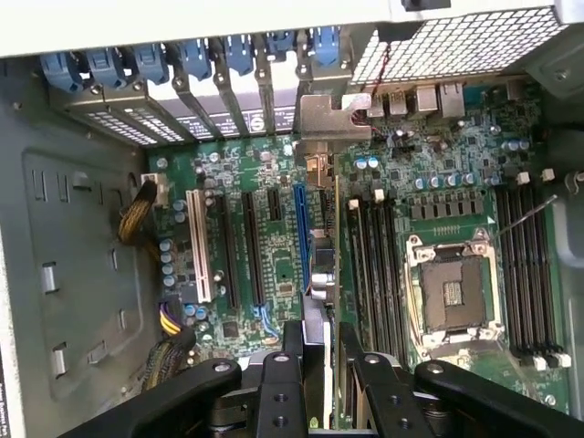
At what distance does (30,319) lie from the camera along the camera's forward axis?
5.86 inches

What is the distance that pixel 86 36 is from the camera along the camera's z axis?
131mm

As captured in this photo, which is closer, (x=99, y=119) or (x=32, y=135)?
(x=32, y=135)

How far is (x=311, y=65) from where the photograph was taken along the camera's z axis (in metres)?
0.175

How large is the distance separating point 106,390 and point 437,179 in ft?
0.875

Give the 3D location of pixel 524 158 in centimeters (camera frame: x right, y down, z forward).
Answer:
(19.0, -5.3, 29.0)

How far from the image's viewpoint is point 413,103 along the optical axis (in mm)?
268

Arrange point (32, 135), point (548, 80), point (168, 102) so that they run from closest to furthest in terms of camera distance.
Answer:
point (32, 135) → point (168, 102) → point (548, 80)

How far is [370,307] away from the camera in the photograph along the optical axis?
0.285 m

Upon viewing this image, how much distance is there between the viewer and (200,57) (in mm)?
162

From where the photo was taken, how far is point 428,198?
11.36 inches

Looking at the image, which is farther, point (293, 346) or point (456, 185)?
point (456, 185)

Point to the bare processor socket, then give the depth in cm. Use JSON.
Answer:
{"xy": [453, 286], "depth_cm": 29.0}

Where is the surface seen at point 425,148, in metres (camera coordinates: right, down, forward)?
(0.108, -0.060, 0.288)

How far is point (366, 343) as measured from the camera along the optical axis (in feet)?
0.928

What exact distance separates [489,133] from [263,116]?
0.188 meters

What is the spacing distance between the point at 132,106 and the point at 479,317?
0.291 metres

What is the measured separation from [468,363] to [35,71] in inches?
13.60
